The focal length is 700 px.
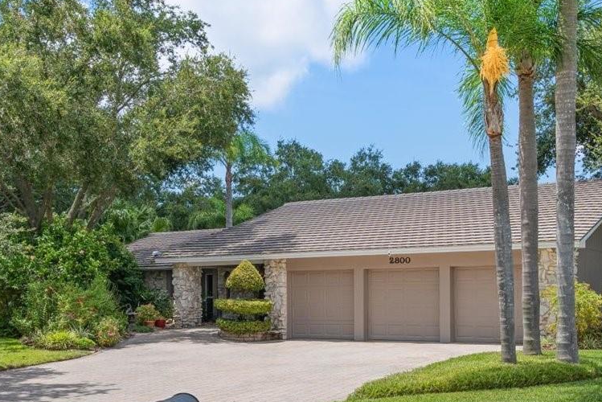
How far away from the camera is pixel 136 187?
23.4m

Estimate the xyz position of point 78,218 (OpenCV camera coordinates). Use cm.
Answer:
(-827, 66, 2663)

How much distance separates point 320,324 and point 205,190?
88.0ft

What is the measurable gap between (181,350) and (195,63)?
1089cm

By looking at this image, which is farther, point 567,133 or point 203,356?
point 203,356

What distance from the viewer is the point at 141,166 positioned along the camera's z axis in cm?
2236

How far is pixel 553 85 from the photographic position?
22.8 meters

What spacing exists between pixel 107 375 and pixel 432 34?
843 cm

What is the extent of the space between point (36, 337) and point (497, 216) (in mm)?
12639

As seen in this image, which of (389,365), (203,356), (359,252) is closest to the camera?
(389,365)

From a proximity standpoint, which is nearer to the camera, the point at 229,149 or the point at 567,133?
the point at 567,133

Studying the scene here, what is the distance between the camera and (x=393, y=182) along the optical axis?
48.4 meters

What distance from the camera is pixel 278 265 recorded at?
21008 mm

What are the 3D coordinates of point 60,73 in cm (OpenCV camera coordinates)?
(-750, -398, 2253)

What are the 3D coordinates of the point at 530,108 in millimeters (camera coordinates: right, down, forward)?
(3749, -1500, 11236)

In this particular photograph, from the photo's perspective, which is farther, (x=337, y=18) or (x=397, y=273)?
(x=397, y=273)

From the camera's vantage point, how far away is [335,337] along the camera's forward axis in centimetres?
2051

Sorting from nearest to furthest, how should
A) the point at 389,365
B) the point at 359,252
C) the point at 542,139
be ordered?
the point at 389,365, the point at 359,252, the point at 542,139

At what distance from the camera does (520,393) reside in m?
8.64

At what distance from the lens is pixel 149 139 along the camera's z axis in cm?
2226

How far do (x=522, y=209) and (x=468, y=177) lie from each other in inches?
1375

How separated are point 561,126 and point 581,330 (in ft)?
21.7

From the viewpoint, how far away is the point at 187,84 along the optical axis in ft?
77.5
